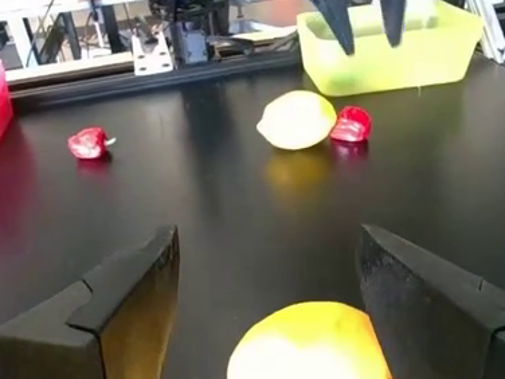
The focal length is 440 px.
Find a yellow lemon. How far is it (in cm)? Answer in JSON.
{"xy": [298, 120], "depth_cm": 38.5}
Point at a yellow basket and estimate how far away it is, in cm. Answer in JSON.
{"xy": [429, 61], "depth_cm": 47.4}
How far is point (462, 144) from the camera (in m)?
0.387
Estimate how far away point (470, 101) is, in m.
0.456
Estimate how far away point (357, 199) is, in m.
0.337
